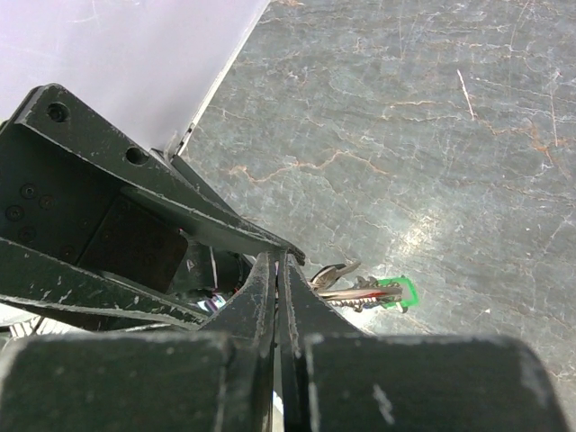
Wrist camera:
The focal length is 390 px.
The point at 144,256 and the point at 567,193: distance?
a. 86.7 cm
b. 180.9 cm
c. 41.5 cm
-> c.
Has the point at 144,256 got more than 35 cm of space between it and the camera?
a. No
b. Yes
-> a.
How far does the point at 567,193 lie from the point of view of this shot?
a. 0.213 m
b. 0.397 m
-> b.
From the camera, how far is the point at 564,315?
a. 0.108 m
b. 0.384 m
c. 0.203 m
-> b.
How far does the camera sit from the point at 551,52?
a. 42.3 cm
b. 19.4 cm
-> a.
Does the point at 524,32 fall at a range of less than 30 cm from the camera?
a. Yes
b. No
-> b.
